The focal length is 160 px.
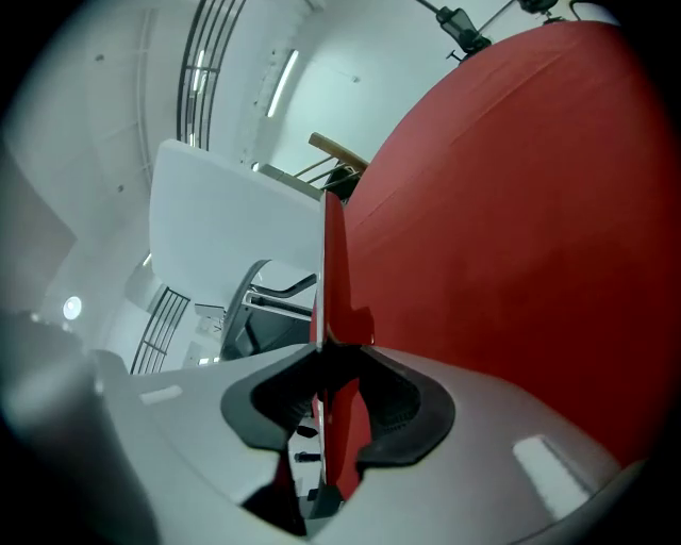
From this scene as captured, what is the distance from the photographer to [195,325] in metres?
3.163

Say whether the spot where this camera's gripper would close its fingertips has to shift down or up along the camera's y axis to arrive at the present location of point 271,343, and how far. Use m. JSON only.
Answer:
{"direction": "down", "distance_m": 0.293}

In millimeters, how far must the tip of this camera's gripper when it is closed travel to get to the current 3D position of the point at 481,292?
135

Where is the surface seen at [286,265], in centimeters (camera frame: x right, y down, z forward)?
(-33.3, -1.2, 95.1)

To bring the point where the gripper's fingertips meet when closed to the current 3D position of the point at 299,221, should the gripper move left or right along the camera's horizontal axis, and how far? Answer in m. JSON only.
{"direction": "left", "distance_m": 0.251}

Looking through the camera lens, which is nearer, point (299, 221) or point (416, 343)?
point (416, 343)

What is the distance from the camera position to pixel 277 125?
2.434 meters

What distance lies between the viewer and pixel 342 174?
217.2 centimetres

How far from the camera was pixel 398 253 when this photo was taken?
247 mm

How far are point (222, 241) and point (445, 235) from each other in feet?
4.910

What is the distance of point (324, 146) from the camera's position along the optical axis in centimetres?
177.3

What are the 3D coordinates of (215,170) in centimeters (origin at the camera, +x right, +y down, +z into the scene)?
(-74.7, -57.4, 72.4)

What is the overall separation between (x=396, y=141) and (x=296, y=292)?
79.9cm

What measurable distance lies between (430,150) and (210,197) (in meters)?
1.244

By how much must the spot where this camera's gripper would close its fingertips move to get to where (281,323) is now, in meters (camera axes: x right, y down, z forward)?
(-0.279, 0.212, 0.611)

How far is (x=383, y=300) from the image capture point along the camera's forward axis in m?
0.238

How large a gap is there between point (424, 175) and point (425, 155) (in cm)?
6.2

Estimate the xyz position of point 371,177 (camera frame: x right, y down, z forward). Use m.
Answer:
(0.108, -0.322, 0.525)

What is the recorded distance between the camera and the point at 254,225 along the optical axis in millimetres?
1005

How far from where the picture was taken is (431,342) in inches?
5.60

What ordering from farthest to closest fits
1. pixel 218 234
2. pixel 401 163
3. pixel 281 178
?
pixel 218 234
pixel 281 178
pixel 401 163

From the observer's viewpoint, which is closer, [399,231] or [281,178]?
[399,231]

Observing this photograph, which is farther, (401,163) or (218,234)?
(218,234)

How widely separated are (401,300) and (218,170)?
113.7 centimetres

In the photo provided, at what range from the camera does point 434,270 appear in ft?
0.568

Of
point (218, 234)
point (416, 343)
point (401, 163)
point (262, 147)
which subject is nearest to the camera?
point (416, 343)

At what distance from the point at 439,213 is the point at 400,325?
0.157m
